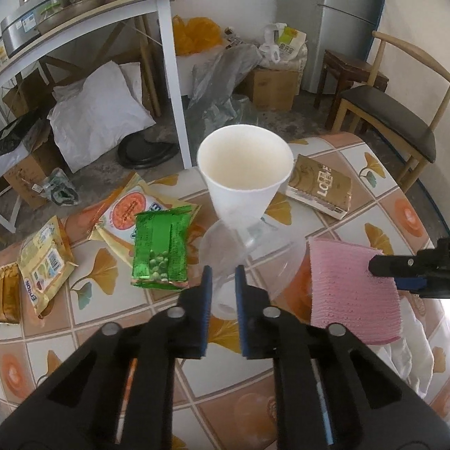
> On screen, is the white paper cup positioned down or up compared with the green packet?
up
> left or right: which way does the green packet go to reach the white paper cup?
right
